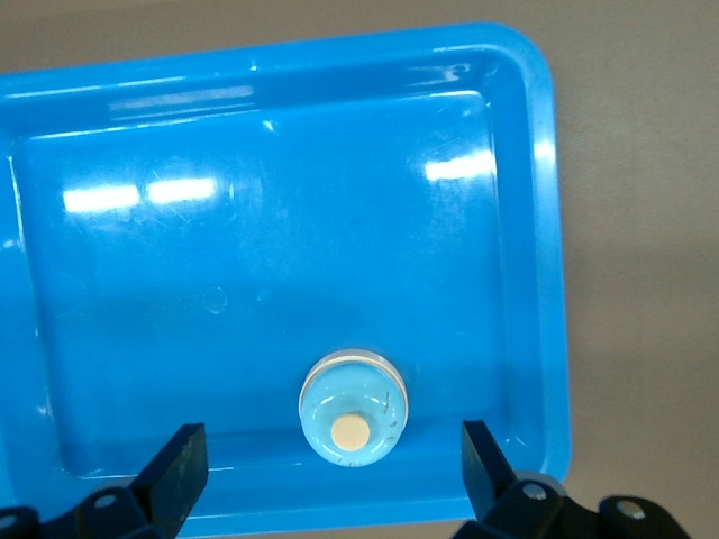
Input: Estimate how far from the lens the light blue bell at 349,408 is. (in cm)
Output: 22.6 centimetres
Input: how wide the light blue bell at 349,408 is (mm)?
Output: 61 millimetres
